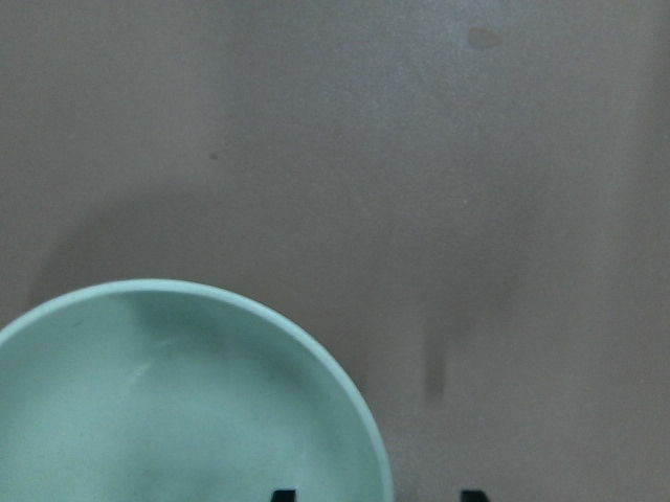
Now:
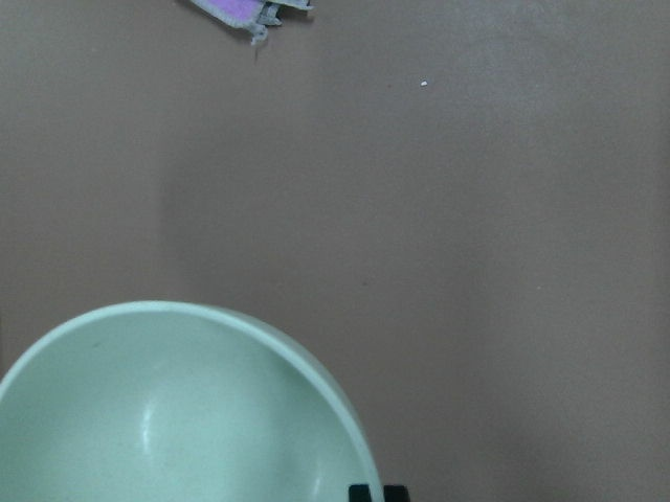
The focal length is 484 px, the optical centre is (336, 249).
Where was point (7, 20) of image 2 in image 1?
out of view
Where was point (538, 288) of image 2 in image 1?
[464, 202]
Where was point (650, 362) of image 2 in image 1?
[588, 324]
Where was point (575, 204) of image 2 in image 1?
[533, 90]
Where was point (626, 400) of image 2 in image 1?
[549, 372]
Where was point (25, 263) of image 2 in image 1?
out of view
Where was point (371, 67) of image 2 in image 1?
out of view
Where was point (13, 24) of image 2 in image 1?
out of view
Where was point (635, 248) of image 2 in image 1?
[598, 166]
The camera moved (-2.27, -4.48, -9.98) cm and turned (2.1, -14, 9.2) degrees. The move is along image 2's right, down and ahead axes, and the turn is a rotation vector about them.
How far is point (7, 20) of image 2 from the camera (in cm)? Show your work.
Match in image 1: out of view, so can't triangulate
Depth by eye ≈ 34.4 cm
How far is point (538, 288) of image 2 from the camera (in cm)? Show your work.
Match in image 1: (464, 202)
Lens distortion: small
With the camera's turn undone = (464, 202) rotated by (-2.1, 14, -9.2) degrees = (592, 184)
Shift in y = 184 - 288 = -104 px
Pixels from centre = 184 - 249 = -65 px
Depth = (focal length × move down - pixels from centre × move ahead) / shift = (484 × (-4.48) - (-65) × (-9.98)) / (-104) = (-2168.32 - 648.7) / (-104) = -2817.02 / (-104) = 27.1 cm
